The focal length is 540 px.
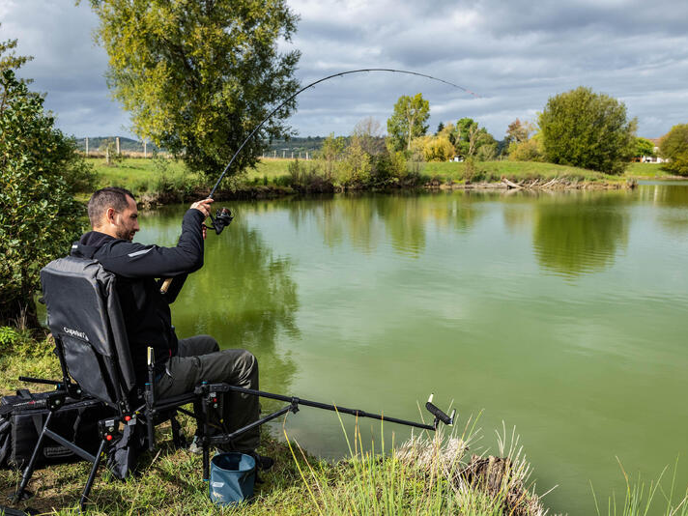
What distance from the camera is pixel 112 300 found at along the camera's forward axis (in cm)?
248

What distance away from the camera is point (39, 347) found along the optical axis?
199 inches

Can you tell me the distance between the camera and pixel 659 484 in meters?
3.62

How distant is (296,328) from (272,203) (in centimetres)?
2069

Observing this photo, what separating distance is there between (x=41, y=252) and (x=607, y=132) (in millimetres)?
58295

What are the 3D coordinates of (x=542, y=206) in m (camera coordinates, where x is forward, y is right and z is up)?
(25.81, 9.54, 2.48)

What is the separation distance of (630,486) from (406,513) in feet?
6.24

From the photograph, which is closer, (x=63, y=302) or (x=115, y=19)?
(x=63, y=302)

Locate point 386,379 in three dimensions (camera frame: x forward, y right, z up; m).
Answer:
(5.28, 0.41, -1.19)

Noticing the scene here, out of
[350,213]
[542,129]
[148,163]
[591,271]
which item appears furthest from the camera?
[542,129]

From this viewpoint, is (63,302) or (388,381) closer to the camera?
(63,302)

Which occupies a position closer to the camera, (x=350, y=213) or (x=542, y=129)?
(x=350, y=213)

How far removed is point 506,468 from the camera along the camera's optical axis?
2923 millimetres

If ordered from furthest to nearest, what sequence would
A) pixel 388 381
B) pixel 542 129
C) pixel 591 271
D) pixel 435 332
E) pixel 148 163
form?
1. pixel 542 129
2. pixel 148 163
3. pixel 591 271
4. pixel 435 332
5. pixel 388 381

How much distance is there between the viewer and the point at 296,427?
167 inches

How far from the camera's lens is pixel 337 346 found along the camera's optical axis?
6.24 metres

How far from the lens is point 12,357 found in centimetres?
476

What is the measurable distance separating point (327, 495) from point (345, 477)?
0.33m

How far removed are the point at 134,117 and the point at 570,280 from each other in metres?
19.8

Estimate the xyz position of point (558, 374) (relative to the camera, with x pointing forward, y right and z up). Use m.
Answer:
(5.43, 2.16, -1.18)

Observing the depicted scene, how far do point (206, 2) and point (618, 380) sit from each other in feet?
75.9

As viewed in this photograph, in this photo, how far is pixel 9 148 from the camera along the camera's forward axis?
507 centimetres

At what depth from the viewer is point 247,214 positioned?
2178cm
